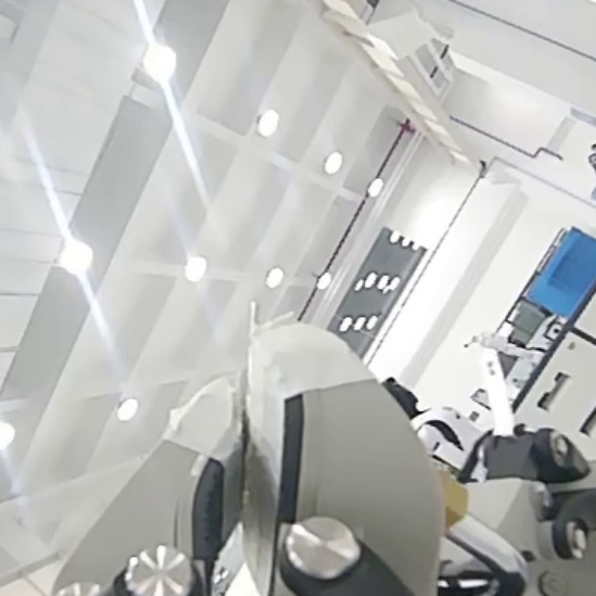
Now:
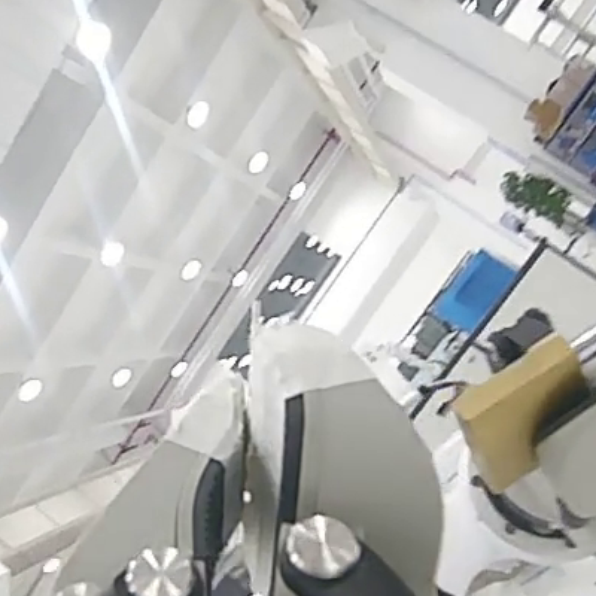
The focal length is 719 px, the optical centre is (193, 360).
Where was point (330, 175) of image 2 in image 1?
[407, 167]
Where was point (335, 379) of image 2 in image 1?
moved
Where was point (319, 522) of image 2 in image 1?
moved
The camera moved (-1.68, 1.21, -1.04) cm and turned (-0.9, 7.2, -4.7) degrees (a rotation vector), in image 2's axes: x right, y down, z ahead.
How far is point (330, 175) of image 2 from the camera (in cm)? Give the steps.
Same point in image 1: (407, 167)
Lens distortion: small
Without the rotation = (407, 167) rotated by (0.9, -7.2, 4.7) degrees = (327, 175)
Parallax in x = 327 − 330 = -3 px, too small to triangulate
Depth by eye ≈ 712.6 cm
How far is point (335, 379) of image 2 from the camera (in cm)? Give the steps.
Same point in image 1: it moved, so can't triangulate
Depth by eye ≈ 13.5 cm
